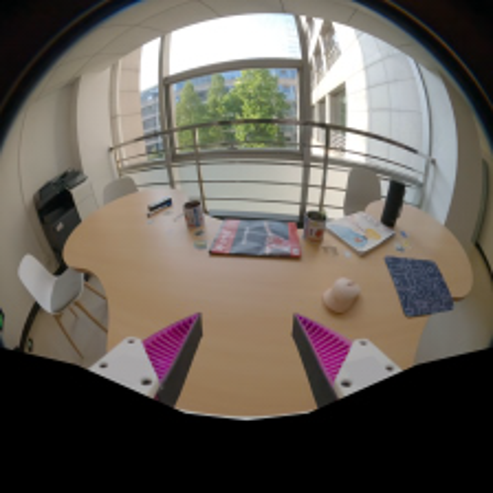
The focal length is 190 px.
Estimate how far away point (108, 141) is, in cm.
179.4
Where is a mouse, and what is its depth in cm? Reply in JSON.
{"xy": [342, 293], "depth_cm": 39.8}
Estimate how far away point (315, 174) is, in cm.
176.5
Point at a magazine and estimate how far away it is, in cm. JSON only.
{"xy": [256, 236], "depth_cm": 66.0}
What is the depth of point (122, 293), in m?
0.467
